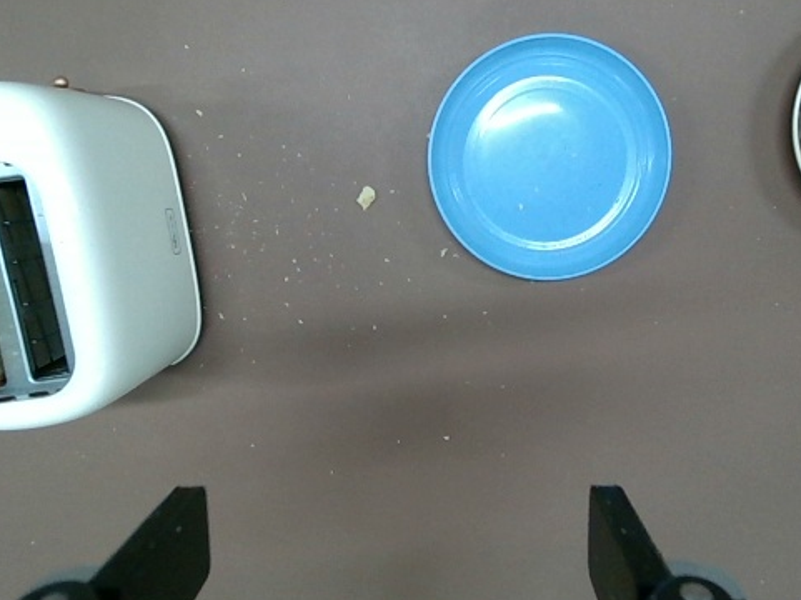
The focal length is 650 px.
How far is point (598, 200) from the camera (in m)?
0.55
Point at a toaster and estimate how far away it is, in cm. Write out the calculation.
Position in the image: (60, 174)
Endpoints: (18, 83), (84, 414)
Apparent size = sqrt((84 - 18)^2 + (414 - 83)^2) = 338 px
True size ≈ 21.1 cm
Distance = focal length * true size / apparent size = 650 * 21.1 / 338 = 40.6 cm
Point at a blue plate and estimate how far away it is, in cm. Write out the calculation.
Position in the image: (548, 140)
Endpoints: (549, 35), (549, 279)
Apparent size = 279 - 35 = 244 px
True size ≈ 19.9 cm
Distance = focal length * true size / apparent size = 650 * 19.9 / 244 = 53.0 cm
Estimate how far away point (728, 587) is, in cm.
60.1
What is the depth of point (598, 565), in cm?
14.0
